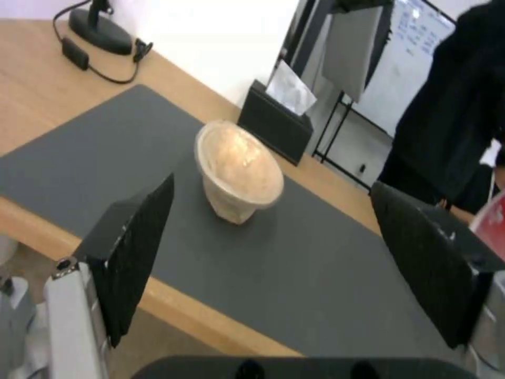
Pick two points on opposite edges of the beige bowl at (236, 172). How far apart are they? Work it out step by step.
Actual span ≈ 15.9 cm
Edge pixels: (207, 124), (259, 208)
Span in the image = √((259 - 207)² + (208 - 124)²) = 99 px
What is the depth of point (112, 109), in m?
0.460
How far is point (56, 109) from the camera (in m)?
0.393
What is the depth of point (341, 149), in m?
2.987
